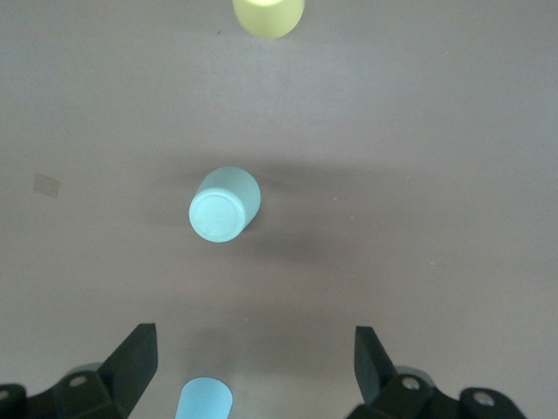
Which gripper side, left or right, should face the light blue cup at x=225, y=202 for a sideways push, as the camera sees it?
Left.
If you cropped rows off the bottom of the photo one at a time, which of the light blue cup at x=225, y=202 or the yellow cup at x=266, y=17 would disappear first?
The light blue cup.
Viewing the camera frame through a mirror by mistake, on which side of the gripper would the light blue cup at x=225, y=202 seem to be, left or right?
Right.
